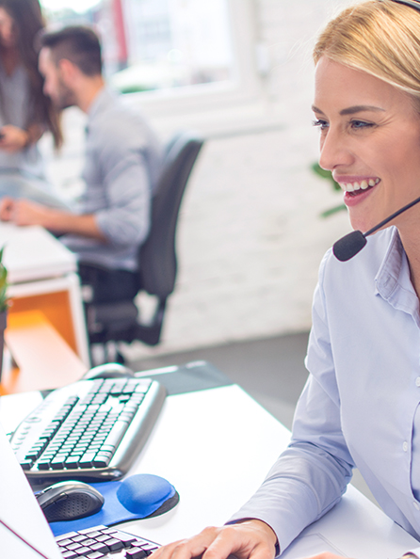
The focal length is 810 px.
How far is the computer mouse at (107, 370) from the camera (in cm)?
135.3
